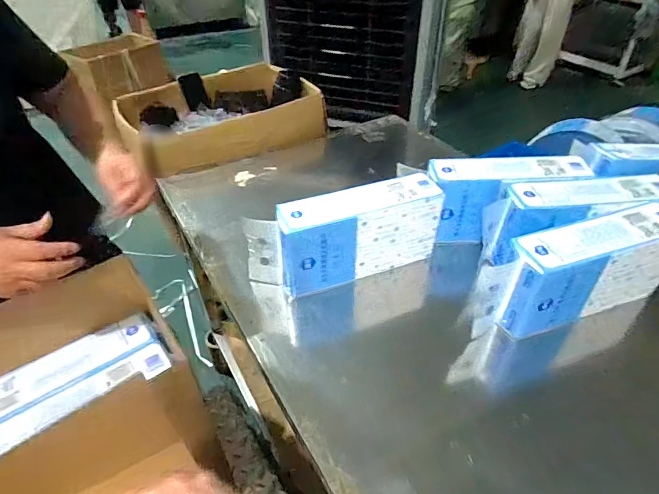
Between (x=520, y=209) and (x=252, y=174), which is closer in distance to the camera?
(x=520, y=209)

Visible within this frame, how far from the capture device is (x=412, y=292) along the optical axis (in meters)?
0.89

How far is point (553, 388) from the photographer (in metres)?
0.75

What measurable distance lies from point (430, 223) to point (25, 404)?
748mm

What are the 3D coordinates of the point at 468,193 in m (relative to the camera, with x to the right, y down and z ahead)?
(0.271, -0.104, 0.830)

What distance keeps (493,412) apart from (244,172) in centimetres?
79.0

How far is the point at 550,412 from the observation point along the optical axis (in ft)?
2.44

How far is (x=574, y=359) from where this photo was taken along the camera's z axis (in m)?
0.74

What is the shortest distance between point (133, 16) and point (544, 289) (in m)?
1.29

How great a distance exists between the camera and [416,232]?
81.8 centimetres

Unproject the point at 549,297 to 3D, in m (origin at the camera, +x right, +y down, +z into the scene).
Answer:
(0.353, 0.081, 0.678)

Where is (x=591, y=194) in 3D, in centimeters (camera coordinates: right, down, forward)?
(46.9, -9.3, 76.2)

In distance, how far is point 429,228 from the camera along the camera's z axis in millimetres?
828

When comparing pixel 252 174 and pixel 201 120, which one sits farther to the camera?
pixel 201 120

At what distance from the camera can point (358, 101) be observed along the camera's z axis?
5.408 ft

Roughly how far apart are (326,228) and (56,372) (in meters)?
0.51

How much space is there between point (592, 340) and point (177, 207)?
0.90 meters

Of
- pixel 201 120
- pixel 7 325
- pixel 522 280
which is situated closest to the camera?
pixel 522 280

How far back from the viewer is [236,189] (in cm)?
109.7

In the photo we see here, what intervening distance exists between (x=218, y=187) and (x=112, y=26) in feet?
1.94

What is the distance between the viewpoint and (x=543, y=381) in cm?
75.6

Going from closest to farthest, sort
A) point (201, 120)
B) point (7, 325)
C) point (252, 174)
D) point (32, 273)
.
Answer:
point (32, 273) → point (7, 325) → point (252, 174) → point (201, 120)

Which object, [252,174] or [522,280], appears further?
[252,174]
